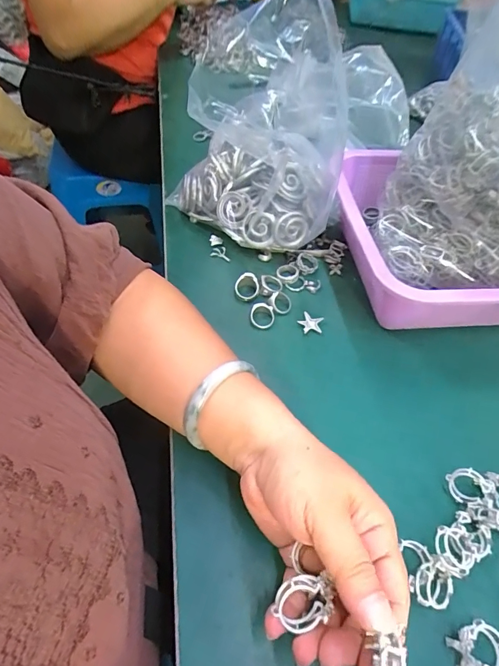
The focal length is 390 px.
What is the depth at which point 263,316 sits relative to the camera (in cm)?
37.6

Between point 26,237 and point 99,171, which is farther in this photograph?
point 99,171

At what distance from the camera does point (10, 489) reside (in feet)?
0.541

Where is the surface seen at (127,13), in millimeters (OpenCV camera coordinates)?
(-178, -469, 576)

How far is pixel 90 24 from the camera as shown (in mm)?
599

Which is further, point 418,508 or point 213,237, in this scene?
point 213,237

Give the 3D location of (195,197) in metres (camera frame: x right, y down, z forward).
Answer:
(-0.058, -0.145, 0.421)

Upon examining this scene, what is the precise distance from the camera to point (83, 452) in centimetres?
20.8

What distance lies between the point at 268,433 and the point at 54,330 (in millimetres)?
155

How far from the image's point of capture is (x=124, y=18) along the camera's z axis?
0.581 m

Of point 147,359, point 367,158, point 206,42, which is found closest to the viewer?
point 147,359

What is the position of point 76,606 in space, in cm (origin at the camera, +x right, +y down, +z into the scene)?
(-8.2, 13.0, 18.6)

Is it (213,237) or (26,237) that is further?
(213,237)

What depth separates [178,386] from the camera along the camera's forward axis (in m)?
0.268

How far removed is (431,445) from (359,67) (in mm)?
519

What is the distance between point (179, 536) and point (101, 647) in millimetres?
72

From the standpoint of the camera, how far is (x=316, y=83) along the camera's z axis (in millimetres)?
530

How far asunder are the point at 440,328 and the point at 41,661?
385 millimetres

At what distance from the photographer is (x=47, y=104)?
808 millimetres

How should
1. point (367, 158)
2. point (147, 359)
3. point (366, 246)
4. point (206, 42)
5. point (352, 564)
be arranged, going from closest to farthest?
1. point (352, 564)
2. point (147, 359)
3. point (366, 246)
4. point (367, 158)
5. point (206, 42)

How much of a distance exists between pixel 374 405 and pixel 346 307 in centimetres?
10.4

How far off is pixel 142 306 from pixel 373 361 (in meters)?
0.212

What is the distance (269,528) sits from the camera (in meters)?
0.240
